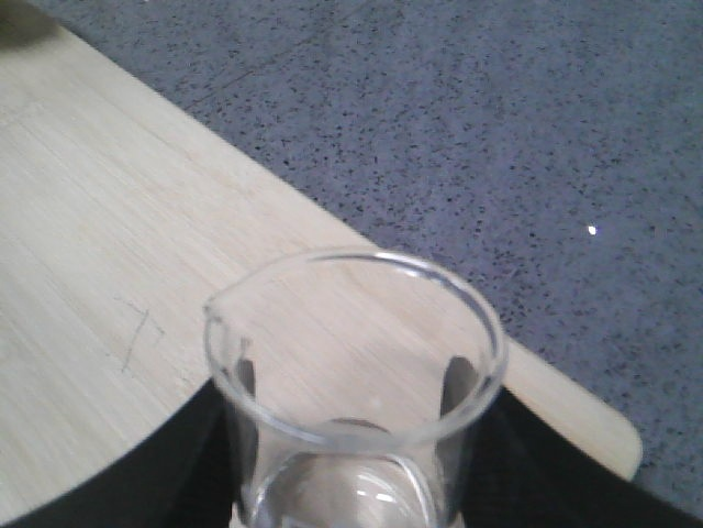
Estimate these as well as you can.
Of the spot at <636, 113> and the spot at <26, 128>, the more remote from the camera is the spot at <636, 113>.
Along the viewing axis, the spot at <382, 200> lies beyond the spot at <201, 341> by 6 centimetres.
The spot at <464, 172> sits 23 centimetres from the camera.
The spot at <116, 277> lies at roughly 17 centimetres from the camera.
